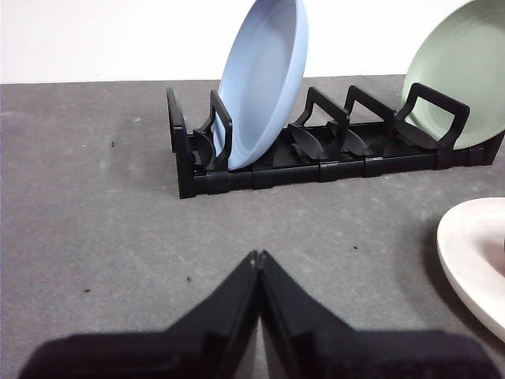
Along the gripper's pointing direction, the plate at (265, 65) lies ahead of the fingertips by 32.0 centimeters.
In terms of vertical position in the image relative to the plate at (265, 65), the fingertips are further down.
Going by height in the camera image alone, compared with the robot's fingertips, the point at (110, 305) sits lower.
